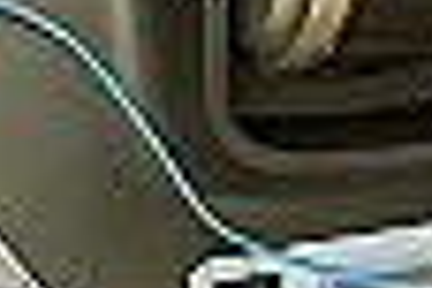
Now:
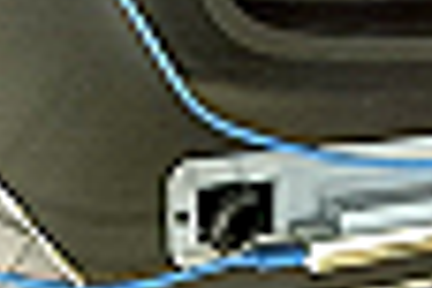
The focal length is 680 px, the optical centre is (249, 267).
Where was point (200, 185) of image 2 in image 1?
[217, 281]
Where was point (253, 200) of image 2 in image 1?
out of view
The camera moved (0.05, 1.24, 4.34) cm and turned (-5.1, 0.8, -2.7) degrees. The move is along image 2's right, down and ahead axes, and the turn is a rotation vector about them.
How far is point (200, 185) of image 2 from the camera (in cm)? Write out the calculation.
Same point in image 1: (217, 281)
Lens distortion: small
Corrected for the turn = (217, 281) rotated by (5.1, -0.8, 2.7) degrees = (208, 219)
Disparity in y = 219 - 185 = 34 px
Pixels from centre = 219 - 267 = -48 px
Depth = (focal length × move down - pixels from centre × move ahead) / disparity = (680 × 1.24 - (-48) × 4.34) / 34 = (843.2 - (-208.32)) / 34 = 1051.52 / 34 = 30.9 cm
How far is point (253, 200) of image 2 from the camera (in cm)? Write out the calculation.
Same point in image 1: out of view, so can't triangulate
Depth by eye ≈ 31.7 cm
